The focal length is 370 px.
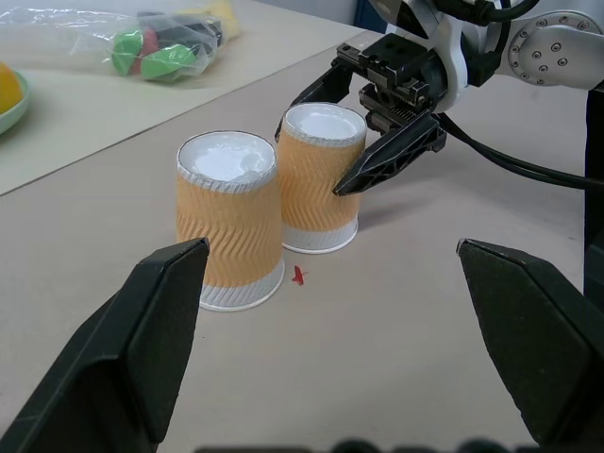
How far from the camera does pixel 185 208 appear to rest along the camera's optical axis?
19.5cm

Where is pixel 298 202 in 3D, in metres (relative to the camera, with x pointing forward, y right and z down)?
(0.241, -0.003, -0.015)

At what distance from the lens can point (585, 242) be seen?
0.300 meters

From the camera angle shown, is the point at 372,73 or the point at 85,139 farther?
the point at 85,139

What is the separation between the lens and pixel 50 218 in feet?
0.861

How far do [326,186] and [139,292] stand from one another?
17.2cm

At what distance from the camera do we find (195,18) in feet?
1.523

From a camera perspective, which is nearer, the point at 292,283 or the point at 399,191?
the point at 292,283

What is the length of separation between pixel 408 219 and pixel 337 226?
0.075 meters

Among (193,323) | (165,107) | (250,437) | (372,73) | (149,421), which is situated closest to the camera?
(149,421)

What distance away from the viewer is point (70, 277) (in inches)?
8.94

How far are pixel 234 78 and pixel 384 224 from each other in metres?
0.295

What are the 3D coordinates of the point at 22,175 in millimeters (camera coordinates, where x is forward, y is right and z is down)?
(294, -223, -41)

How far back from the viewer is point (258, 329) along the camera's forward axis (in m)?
0.214

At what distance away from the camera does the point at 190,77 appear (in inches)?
17.99

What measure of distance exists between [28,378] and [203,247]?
0.507ft

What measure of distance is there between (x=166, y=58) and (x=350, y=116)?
0.975 ft

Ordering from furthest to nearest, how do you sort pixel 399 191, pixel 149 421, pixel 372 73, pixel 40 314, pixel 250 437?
1. pixel 399 191
2. pixel 372 73
3. pixel 40 314
4. pixel 250 437
5. pixel 149 421

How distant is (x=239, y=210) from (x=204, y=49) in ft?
1.133

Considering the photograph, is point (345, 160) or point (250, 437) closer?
point (250, 437)

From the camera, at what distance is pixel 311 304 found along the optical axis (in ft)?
0.757

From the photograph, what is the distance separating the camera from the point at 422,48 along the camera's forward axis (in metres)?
0.231

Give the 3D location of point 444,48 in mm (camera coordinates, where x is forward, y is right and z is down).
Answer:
(225, 85, -107)
